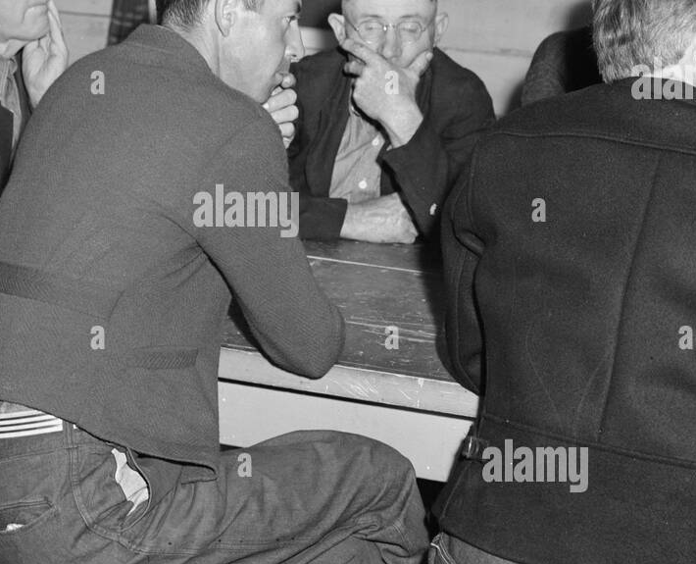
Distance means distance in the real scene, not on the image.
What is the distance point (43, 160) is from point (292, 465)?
537 millimetres

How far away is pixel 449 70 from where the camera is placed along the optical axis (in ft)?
9.87

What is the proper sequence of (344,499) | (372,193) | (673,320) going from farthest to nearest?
(372,193) > (344,499) > (673,320)

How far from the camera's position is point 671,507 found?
5.37 feet

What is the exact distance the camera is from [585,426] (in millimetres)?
1655

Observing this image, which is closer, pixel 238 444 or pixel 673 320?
pixel 673 320

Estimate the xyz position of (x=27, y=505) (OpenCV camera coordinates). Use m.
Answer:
(-0.39, 0.28, 1.74)

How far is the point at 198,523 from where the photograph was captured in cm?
182

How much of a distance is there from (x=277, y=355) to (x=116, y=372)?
0.87 feet

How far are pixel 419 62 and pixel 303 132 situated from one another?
0.28 m

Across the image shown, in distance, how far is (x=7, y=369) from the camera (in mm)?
1721

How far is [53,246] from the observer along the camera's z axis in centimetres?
174

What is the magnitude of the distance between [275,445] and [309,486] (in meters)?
0.09

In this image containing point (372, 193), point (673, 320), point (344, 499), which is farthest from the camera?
point (372, 193)

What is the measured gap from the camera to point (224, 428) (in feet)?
7.00

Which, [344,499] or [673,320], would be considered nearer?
[673,320]

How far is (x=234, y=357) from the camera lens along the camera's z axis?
1998 millimetres

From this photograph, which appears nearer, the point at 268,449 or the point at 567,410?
the point at 567,410

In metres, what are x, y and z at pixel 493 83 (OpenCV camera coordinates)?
(0.44, -0.60, 4.33)

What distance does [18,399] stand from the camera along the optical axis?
1.71 meters

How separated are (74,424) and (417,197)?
1.07m

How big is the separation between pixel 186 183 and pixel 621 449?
60cm

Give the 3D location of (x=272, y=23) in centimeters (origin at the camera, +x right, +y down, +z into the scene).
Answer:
(-11, -37, 202)
